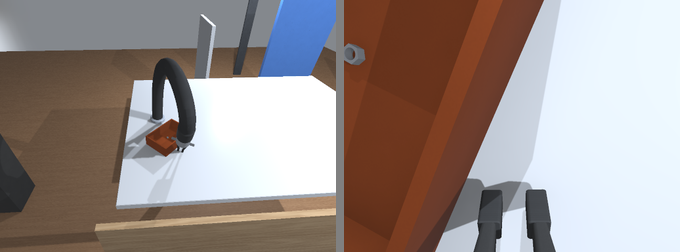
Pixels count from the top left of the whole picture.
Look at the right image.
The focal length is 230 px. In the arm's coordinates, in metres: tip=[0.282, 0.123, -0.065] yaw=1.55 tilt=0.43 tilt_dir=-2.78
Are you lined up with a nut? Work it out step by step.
Nut: at (358, 54)
Where the gripper would land: (515, 192)
Gap right in the image ≈ -0.086 m
Gap up in the image ≈ 0.078 m
Image right, in the arm's axes = (cos(yaw), sin(yaw)) = (cos(1.55), sin(1.55)) = (0.021, 1.000)
Image up, in the arm's axes = (-sin(yaw), cos(yaw)) = (-1.000, 0.021)
Move = gap right * image right + gap up * image up = -0.086 * (0.021, 1.000) + 0.078 * (-1.000, 0.021) = (-0.080, -0.084) m
New position = tip + move = (0.282, 0.123) + (-0.080, -0.084) = (0.202, 0.039) m
Distance to move = sqrt((-0.080)^2 + (-0.084)^2) = 0.116 m
Lined up (within 0.02 m)? 0.116 >= 0.02, so no
